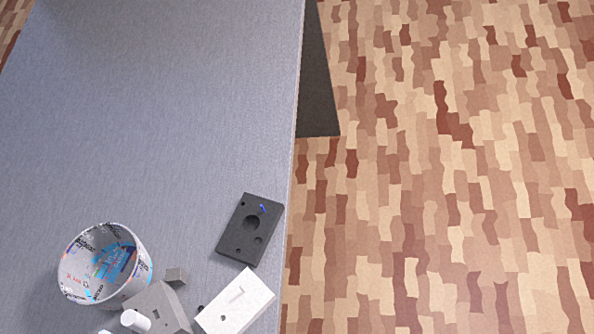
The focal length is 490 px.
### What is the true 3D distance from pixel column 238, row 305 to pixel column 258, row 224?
7 in.

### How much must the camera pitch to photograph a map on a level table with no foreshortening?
33°.

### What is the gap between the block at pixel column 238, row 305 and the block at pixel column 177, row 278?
3 in.

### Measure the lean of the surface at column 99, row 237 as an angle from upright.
8°.

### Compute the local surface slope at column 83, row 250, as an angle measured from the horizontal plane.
82°.

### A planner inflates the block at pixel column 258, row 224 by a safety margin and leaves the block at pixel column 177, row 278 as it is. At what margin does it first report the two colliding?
3 in.

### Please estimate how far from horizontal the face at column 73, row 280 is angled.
82°.

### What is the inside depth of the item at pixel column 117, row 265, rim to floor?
3 in.

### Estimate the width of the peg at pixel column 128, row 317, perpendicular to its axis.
1 in.

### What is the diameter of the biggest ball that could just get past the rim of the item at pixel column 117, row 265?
6 in.

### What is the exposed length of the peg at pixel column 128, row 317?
2 in.

